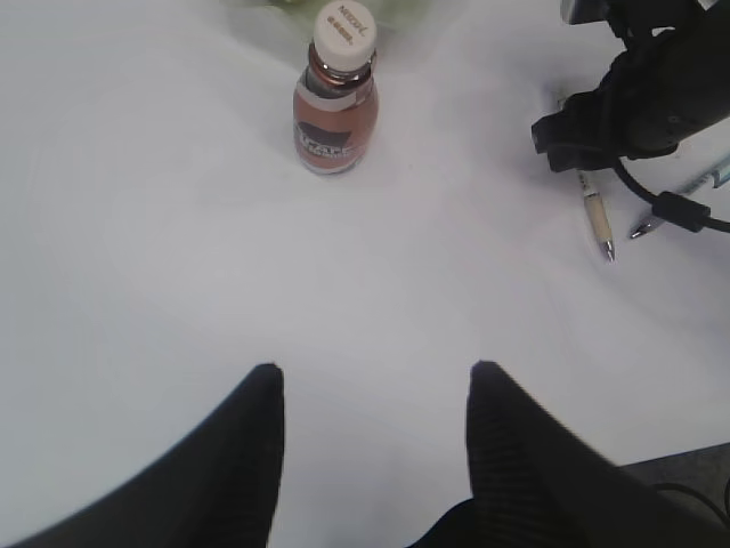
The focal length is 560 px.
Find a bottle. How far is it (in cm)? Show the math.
Location: (335, 96)
Opposite edges: (297, 87), (374, 87)
Apparent span = 374 − 297 = 77 px
Physical span ≈ 4.8 cm
Distance = focal length × physical span / apparent span = 560 × 4.8 / 77 = 34.9 cm
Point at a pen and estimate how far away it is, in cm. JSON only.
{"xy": [719, 176], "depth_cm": 47.3}
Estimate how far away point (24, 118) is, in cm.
42.3
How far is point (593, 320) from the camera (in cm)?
44.7
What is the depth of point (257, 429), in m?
0.095
